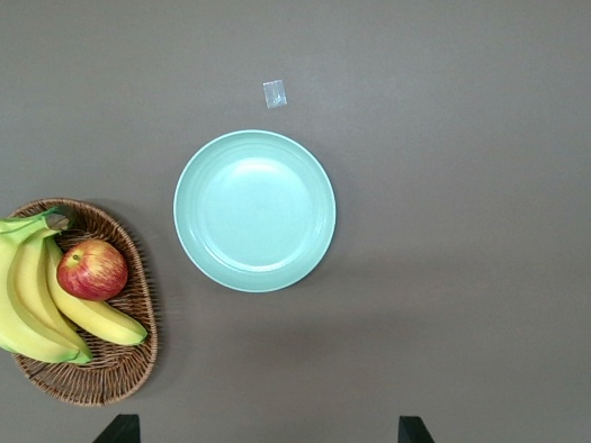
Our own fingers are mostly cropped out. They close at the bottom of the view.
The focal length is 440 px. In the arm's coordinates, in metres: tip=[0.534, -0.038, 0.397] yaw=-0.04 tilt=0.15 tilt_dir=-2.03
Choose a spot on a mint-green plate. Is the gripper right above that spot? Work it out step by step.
Mint-green plate: pixel (253, 209)
Spot straight below the gripper: (309, 240)
Gap right in the picture ≈ -0.070 m
Gap up in the picture ≈ 0.037 m
Picture right, in the arm's axes = (cos(yaw), sin(yaw)) = (cos(-0.04), sin(-0.04)) = (0.999, -0.040)
Picture up, in the arm's axes = (-sin(yaw), cos(yaw)) = (0.040, 0.999)
Move = gap right × picture right + gap up × picture up = -0.070 × (0.999, -0.040) + 0.037 × (0.040, 0.999) = (-0.068, 0.040) m
Goal = tip + move = (0.534, -0.038) + (-0.068, 0.040) = (0.466, 0.002) m
Length of the move = √((-0.068)² + 0.040²) = 0.079 m
Lined up (within 0.02 m)? 0.079 ≥ 0.02, so no
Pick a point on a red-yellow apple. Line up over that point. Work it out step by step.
Red-yellow apple: pixel (90, 269)
Spot straight below the gripper: (309, 240)
Gap right in the picture ≈ -0.252 m
Gap up in the picture ≈ -0.022 m
Picture right, in the arm's axes = (cos(yaw), sin(yaw)) = (cos(-0.04), sin(-0.04)) = (0.999, -0.040)
Picture up, in the arm's axes = (-sin(yaw), cos(yaw)) = (0.040, 0.999)
Move = gap right × picture right + gap up × picture up = -0.252 × (0.999, -0.040) + (-0.022) × (0.040, 0.999) = (-0.253, -0.012) m
Goal = tip + move = (0.534, -0.038) + (-0.253, -0.012) = (0.281, -0.050) m
Length of the move = √((-0.253)² + (-0.012)²) = 0.253 m
Lined up already (within 0.02 m)? 0.253 ≥ 0.02, so no
